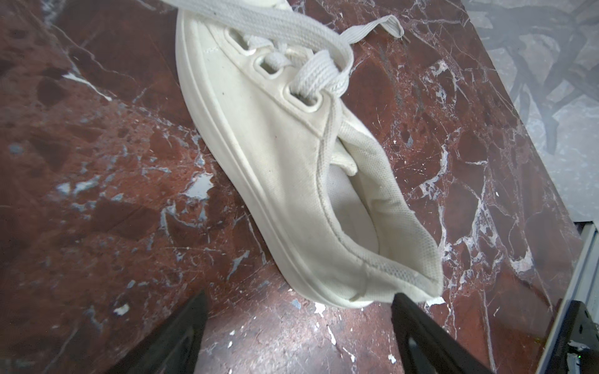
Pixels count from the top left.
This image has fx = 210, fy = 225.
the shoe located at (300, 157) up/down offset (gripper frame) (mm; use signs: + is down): -54
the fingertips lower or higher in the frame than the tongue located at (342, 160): lower
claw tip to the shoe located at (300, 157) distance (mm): 64
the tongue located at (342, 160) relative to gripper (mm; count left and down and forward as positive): [-25, -48, +45]
